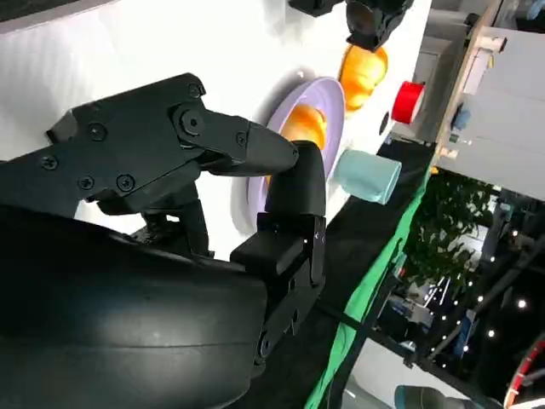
Looking at this photo, what's the depth of the surface at 465,216? Measure in centimeters. Tell me briefly.
About 388 centimeters.
How far is the surface at 505,357 from where the picture was taken? Measure in centimeters. Tell me briefly.
469 centimeters.
How far is the surface at 470,290 from me, looking through this camera? Measure in centimeters. Tell me briefly.
Somewhere near 491 centimeters.
Please give distance of the surface at 465,216 from the surface at 470,290. Measure in centimeters. Tell me briefly.
Close to 168 centimeters.
camera to the surface at 372,363 distance pls
Measure in centimeters. Tell me briefly.
Looks like 176 centimeters.
